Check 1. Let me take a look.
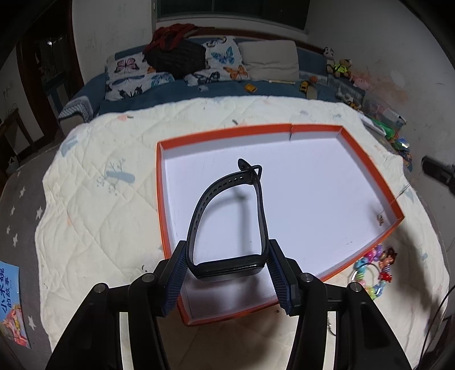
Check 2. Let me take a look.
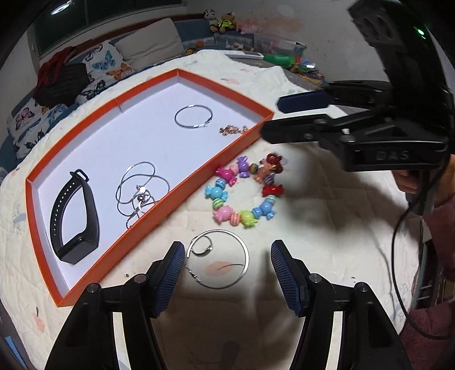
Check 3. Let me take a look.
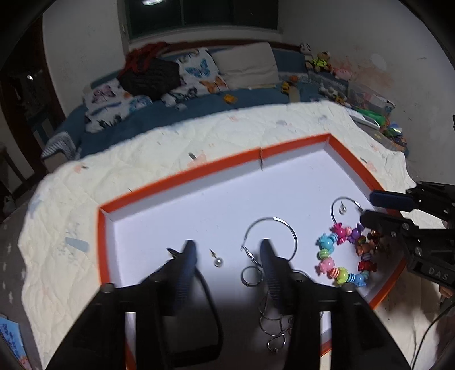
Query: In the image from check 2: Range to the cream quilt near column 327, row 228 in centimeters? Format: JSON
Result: {"result_cm": 14.7}
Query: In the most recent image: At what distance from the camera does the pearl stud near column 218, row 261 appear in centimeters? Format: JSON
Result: {"result_cm": 13.0}
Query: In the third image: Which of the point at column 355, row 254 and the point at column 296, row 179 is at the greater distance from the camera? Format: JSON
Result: {"result": "point at column 296, row 179"}
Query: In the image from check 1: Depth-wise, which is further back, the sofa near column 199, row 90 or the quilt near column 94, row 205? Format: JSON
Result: {"result": "sofa"}
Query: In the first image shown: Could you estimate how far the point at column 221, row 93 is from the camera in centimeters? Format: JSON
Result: {"result_cm": 100.2}
